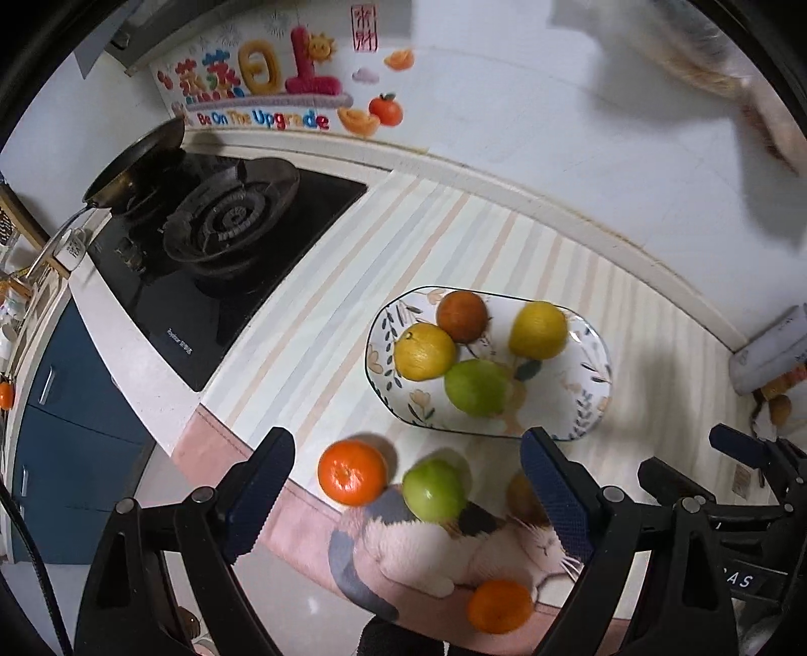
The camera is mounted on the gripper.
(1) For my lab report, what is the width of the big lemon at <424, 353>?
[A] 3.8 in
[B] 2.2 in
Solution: B
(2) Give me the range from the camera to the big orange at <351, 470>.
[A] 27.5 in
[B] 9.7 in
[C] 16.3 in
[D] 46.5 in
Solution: B
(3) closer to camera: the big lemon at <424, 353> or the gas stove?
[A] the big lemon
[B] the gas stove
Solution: A
